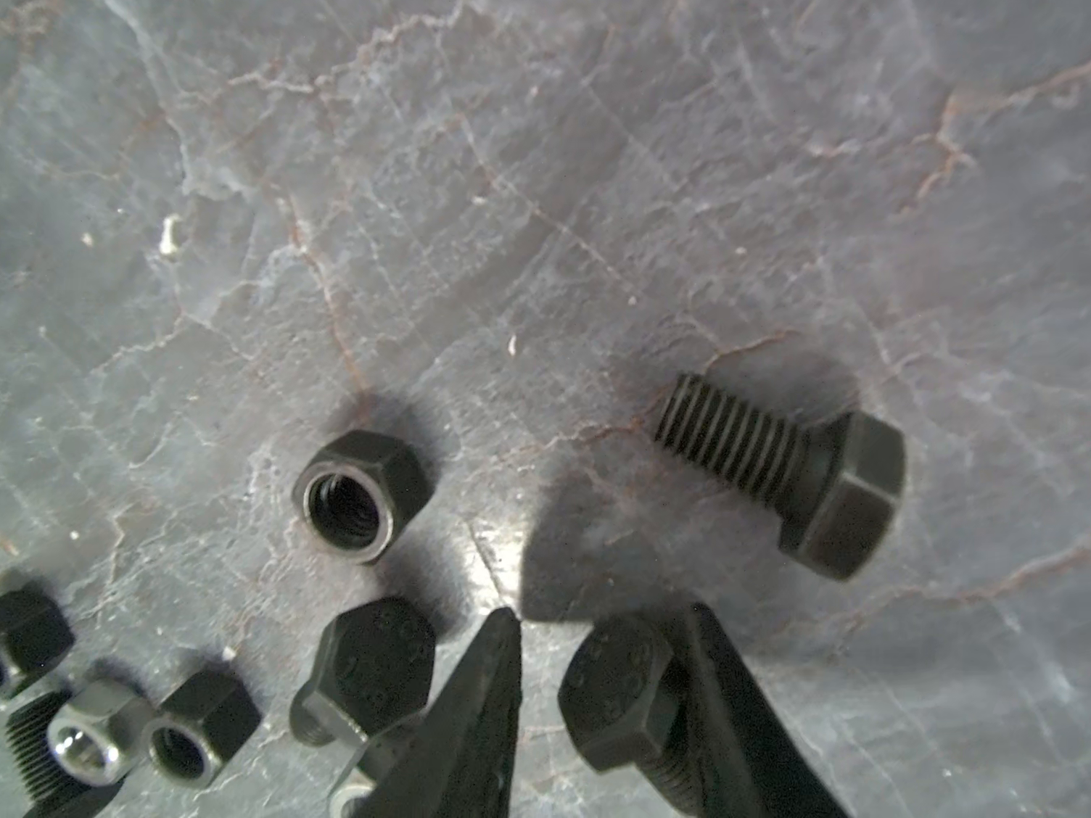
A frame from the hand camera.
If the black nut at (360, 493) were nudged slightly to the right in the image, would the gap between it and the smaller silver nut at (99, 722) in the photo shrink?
no
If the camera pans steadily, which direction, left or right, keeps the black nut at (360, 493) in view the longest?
left
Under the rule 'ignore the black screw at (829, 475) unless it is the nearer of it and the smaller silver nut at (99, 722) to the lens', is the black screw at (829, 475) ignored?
no
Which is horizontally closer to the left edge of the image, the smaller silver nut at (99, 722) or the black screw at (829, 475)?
the smaller silver nut
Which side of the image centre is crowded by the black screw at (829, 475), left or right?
right
